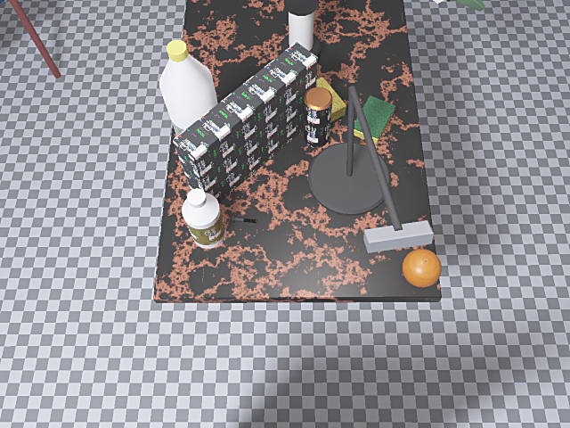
<question>Is the can at <317, 117> nearer to the camera than the point at <509, 53>, or the other way round?</question>
<answer>The can at <317, 117>.</answer>
<question>distance from camera to the bottle at <204, 218> (cm)?</question>
<answer>92.4 centimeters.</answer>
<question>What depth would a depth sensor at the camera report for the sponge at <375, 118> (cm)?</question>
<answer>111.1 centimeters.</answer>
<question>In three-dimensional space, how far apart are the box at <248, 125> and the can at <317, 117> (cm)?</question>
<answer>14.6 centimeters.</answer>
<question>Which has the larger depth value, the point at <200, 134> or the point at <86, 108>?</question>
<answer>The point at <86, 108>.</answer>
<question>I need the actual distance from the bottle at <204, 218> to the sponge at <375, 118>, not the on-screen one. In cm, please.</question>
<answer>42.4 centimeters.</answer>
<question>Roughly how much farther back than the box at <248, 125> is the point at <372, 120> (cm)?</question>
<answer>16.3 centimeters.</answer>
